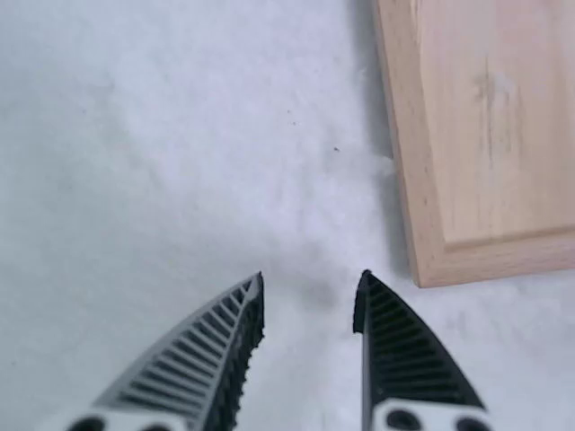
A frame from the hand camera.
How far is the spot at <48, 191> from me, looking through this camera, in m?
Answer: 0.145m, roughly.
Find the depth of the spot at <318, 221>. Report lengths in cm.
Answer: Maybe 13.9cm.
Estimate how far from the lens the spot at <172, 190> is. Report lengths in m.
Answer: It's about 0.141m away.
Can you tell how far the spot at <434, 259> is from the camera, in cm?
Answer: The depth is 13.1cm.
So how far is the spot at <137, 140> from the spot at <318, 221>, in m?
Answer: Best guess: 0.069m.
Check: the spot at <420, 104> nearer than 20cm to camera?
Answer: yes
